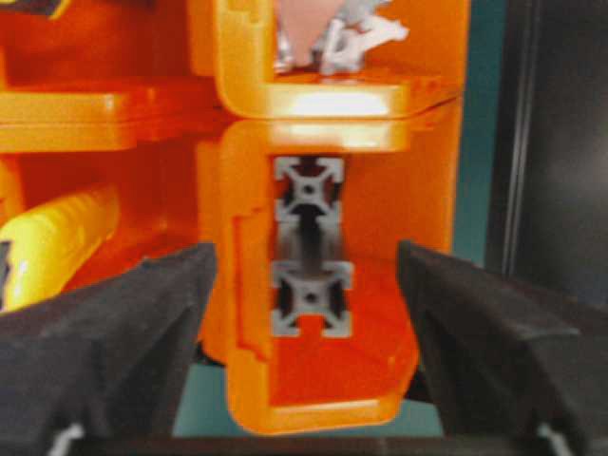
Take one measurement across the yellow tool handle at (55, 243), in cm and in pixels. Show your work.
Physical span ≈ 3.1 cm
Edges: (40, 205), (70, 279)
Span in pixels = sqrt((70 - 40)^2 + (279 - 205)^2) = 80 px
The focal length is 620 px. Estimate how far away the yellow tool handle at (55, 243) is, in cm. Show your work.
Distance from the camera = focal length * physical span / span in pixels = 620 * 3.1 / 80 = 24.0 cm
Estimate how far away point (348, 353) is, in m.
0.243
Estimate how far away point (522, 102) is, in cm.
31.0
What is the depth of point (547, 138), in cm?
31.2
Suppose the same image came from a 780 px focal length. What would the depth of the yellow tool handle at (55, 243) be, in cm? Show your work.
Distance from the camera = focal length * physical span / span in pixels = 780 * 3.1 / 80 = 30.2 cm
